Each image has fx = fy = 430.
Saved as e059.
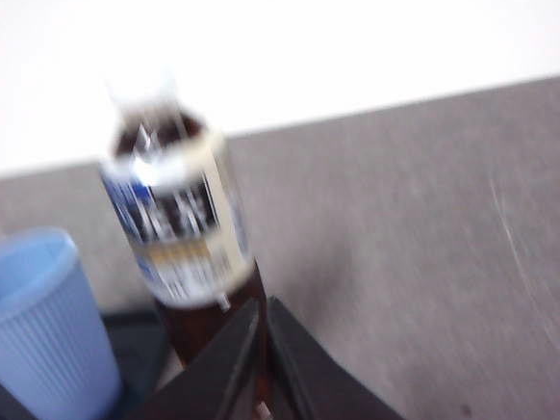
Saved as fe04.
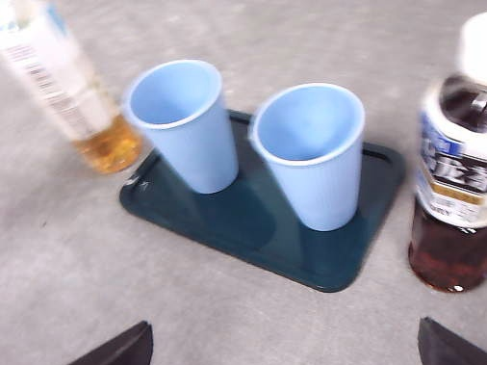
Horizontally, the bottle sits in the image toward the right.
